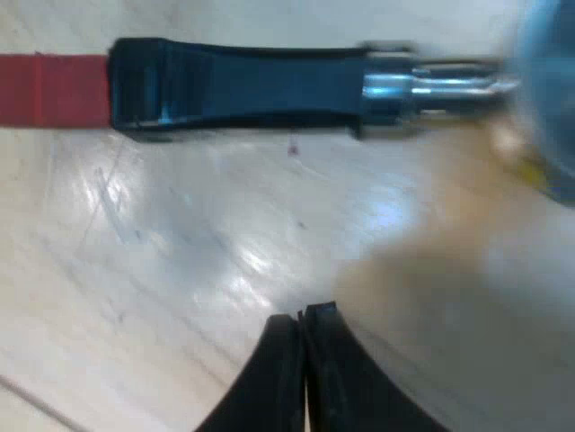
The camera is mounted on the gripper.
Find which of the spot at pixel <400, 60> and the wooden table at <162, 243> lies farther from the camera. the wooden table at <162, 243>
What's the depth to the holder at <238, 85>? 141 mm
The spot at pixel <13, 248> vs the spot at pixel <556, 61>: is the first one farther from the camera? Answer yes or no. yes
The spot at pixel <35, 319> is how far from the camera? 193 mm
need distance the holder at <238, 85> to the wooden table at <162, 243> 63 mm
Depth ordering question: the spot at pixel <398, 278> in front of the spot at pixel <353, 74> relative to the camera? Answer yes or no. no
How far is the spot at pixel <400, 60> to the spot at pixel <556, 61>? 41 mm
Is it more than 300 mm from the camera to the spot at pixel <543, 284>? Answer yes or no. no
